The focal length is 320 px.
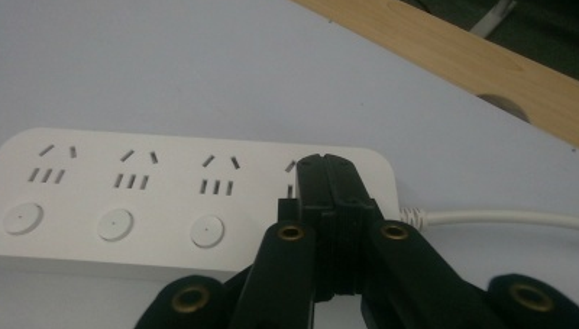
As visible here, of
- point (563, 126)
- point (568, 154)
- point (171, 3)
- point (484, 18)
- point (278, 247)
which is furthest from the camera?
point (484, 18)

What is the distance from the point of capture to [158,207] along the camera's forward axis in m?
0.146

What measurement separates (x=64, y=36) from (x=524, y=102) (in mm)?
375

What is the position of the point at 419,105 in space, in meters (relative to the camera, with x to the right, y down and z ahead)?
(0.093, -0.043, 0.225)

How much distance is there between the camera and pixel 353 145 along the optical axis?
20.6 cm

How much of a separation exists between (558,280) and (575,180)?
0.071m

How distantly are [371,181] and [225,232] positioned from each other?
7.4cm

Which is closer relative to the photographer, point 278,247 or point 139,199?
point 278,247

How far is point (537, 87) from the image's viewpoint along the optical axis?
0.850ft

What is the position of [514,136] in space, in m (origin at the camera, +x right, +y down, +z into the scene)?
(0.153, -0.019, 0.213)

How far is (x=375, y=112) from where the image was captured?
221mm

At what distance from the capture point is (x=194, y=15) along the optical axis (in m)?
0.269

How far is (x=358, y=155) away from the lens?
164mm

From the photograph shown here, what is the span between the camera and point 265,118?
0.215m

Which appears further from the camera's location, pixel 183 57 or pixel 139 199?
pixel 183 57

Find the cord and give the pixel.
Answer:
(510, 219)

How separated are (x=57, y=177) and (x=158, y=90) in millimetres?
95

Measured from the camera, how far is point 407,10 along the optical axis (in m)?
0.309
